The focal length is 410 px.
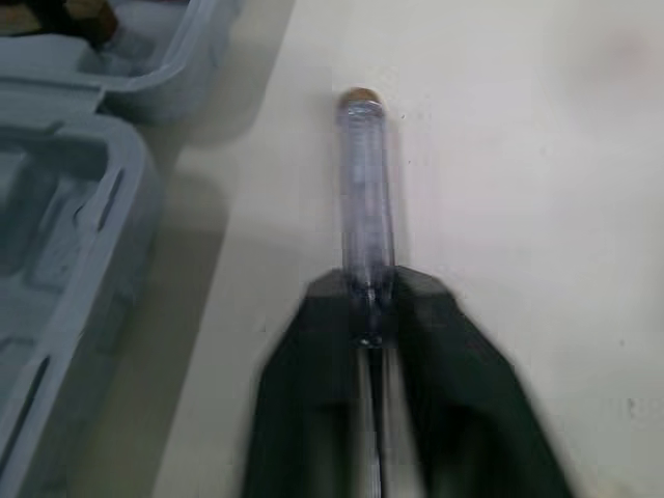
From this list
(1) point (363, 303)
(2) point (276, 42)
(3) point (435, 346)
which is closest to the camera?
(3) point (435, 346)

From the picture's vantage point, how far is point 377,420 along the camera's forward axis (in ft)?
0.276

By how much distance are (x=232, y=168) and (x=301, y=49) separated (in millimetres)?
49

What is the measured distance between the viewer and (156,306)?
9.9 cm

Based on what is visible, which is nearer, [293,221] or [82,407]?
[82,407]

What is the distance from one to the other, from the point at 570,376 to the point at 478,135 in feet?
0.225

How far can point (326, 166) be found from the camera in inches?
4.57

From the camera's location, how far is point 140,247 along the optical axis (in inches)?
3.64

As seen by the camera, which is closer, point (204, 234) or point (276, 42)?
point (204, 234)

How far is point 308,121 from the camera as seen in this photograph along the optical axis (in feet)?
0.399

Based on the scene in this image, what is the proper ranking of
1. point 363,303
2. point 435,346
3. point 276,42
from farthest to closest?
point 276,42
point 363,303
point 435,346

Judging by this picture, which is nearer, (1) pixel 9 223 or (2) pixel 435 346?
(2) pixel 435 346

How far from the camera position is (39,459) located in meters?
0.069

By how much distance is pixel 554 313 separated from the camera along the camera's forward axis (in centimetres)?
9.9

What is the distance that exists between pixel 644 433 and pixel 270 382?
0.275 ft

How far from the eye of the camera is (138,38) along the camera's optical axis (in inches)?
4.96

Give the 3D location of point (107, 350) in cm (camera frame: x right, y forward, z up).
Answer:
(-4.9, 8.5, -2.1)

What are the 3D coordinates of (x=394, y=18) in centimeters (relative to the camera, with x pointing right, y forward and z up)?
(1.9, 13.5, 7.8)

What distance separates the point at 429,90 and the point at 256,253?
0.072m

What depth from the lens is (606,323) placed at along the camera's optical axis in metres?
0.098

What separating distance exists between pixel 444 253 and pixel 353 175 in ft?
0.103

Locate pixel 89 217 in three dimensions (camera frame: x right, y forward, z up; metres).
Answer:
(-0.050, 0.082, 0.007)

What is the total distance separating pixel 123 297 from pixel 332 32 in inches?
4.11
